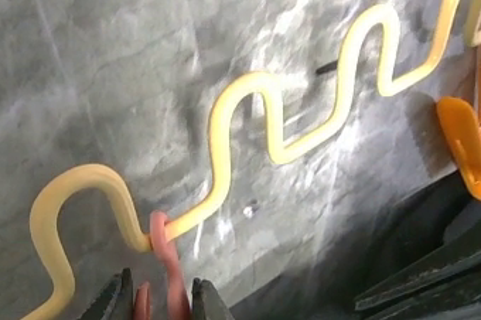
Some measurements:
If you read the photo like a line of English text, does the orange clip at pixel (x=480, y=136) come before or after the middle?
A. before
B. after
B.
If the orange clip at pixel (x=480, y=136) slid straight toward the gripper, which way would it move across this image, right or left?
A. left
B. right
A.
